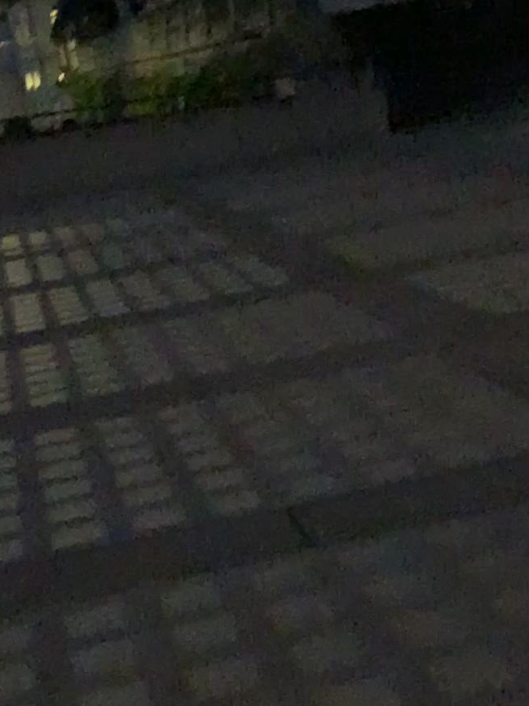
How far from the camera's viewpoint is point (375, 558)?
375 centimetres

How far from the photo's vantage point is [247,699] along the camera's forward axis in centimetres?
300

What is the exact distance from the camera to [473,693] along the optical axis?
2876 millimetres

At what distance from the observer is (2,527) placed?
446 cm
